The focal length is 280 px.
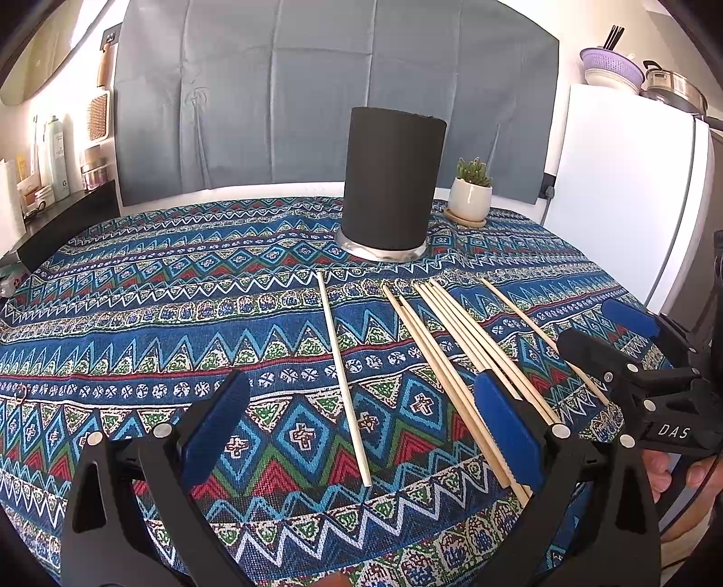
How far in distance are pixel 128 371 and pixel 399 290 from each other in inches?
9.62

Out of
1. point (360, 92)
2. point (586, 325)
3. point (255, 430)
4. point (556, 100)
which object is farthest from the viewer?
point (556, 100)

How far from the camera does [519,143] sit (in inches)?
24.25

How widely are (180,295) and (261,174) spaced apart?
15.98 inches

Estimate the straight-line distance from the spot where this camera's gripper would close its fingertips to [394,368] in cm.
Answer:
5.9

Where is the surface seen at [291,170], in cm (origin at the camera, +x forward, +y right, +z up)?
(54.6, -14.9, 26.5)

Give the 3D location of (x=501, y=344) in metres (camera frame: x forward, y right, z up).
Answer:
(0.211, 0.118, -0.042)

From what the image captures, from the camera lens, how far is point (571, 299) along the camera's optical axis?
0.948 feet

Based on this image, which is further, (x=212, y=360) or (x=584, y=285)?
(x=584, y=285)

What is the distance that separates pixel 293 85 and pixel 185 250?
0.403 metres

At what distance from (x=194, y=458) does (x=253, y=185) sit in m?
0.590

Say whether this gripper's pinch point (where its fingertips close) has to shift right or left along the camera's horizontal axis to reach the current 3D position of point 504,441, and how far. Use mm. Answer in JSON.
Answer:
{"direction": "right", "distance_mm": 50}

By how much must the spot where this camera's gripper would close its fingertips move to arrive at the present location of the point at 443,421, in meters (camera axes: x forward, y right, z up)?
(0.018, 0.049, -0.041)

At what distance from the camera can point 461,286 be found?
0.276m

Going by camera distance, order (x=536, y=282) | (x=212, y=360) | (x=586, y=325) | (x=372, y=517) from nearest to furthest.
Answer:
(x=372, y=517), (x=212, y=360), (x=586, y=325), (x=536, y=282)

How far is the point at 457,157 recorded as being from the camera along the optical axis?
0.610m

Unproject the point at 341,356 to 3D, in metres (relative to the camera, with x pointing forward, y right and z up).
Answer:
(0.188, -0.013, -0.043)

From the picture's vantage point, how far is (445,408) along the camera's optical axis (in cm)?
15.7

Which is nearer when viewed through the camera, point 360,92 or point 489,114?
point 360,92

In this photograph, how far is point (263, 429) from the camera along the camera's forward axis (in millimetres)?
133

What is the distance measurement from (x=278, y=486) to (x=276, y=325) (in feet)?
0.400

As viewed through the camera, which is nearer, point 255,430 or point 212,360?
point 255,430

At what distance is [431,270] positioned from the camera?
0.984 ft

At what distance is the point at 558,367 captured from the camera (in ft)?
0.622

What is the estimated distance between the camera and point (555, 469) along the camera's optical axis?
47mm

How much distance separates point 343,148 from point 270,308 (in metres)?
0.461

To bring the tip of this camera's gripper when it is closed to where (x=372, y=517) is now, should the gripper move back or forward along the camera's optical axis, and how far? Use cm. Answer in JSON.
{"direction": "back", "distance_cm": 3.1}
